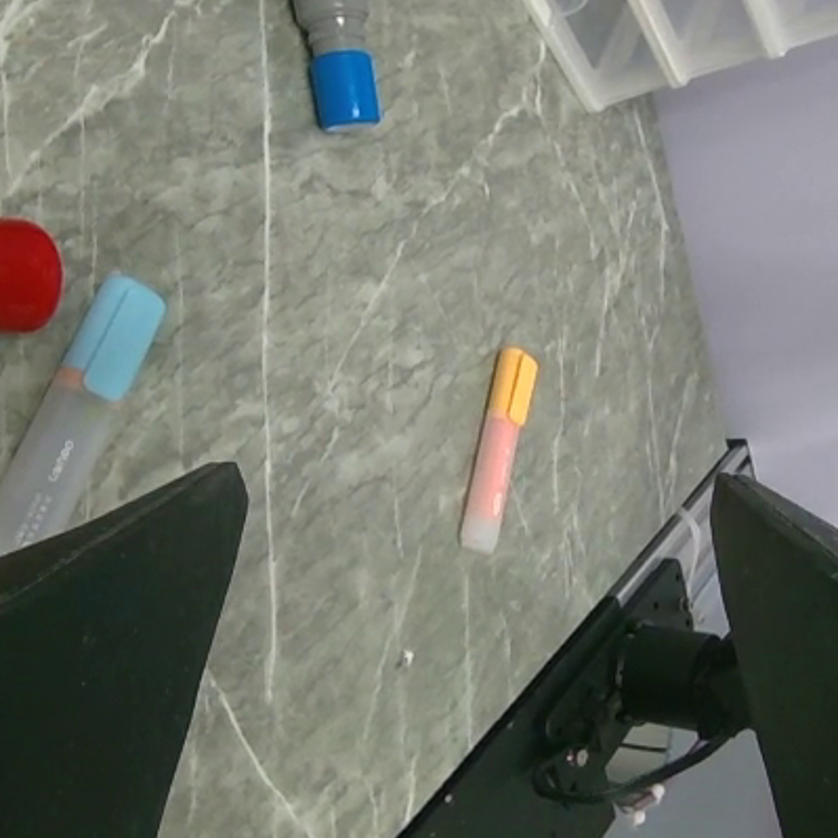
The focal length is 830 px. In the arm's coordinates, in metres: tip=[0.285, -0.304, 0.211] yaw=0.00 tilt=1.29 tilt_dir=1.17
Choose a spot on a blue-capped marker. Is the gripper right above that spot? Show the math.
Blue-capped marker: pixel (36, 498)
Where the gripper would land: (18, 511)
Error right in the picture ≈ 0.005 m
Error up in the picture ≈ 0.005 m
Picture right, in the arm's axes = (cos(yaw), sin(yaw)) = (cos(0.00), sin(0.00)) = (1.000, 0.000)
Picture up, in the arm's axes = (-sin(yaw), cos(yaw)) = (0.000, 1.000)
Move = error right × picture right + error up × picture up = 0.005 × (1.000, 0.000) + 0.005 × (0.000, 1.000) = (0.005, 0.005) m
Goal = tip + move = (0.285, -0.304) + (0.005, 0.005) = (0.290, -0.299) m
Length of the move = √(0.005² + 0.005²) = 0.007 m
Lined up (within 0.02 m)? 0.007 < 0.02, so yes
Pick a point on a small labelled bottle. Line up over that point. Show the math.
Small labelled bottle: pixel (330, 7)
Where the gripper would land: (18, 511)
Error right in the picture ≈ 0.091 m
Error up in the picture ≈ 0.226 m
Picture right, in the arm's axes = (cos(yaw), sin(yaw)) = (cos(0.00), sin(0.00)) = (1.000, 0.000)
Picture up, in the arm's axes = (-sin(yaw), cos(yaw)) = (0.000, 1.000)
Move = error right × picture right + error up × picture up = 0.091 × (1.000, 0.000) + 0.226 × (0.000, 1.000) = (0.091, 0.226) m
Goal = tip + move = (0.285, -0.304) + (0.091, 0.226) = (0.376, -0.078) m
Length of the move = √(0.091² + 0.226²) = 0.244 m
Lined up before moving (within 0.02 m)? 0.244 ≥ 0.02, so no
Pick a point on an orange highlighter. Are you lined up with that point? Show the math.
Orange highlighter: pixel (517, 368)
Where the gripper would land: (18, 511)
Error right in the picture ≈ 0.254 m
Error up in the picture ≈ 0.096 m
Picture right, in the arm's axes = (cos(yaw), sin(yaw)) = (cos(0.00), sin(0.00)) = (1.000, 0.000)
Picture up, in the arm's axes = (-sin(yaw), cos(yaw)) = (0.000, 1.000)
Move = error right × picture right + error up × picture up = 0.254 × (1.000, 0.000) + 0.096 × (0.000, 1.000) = (0.254, 0.096) m
Goal = tip + move = (0.285, -0.304) + (0.254, 0.096) = (0.539, -0.208) m
Length of the move = √(0.254² + 0.096²) = 0.272 m
Lined up (within 0.02 m)? 0.272 ≥ 0.02, so no
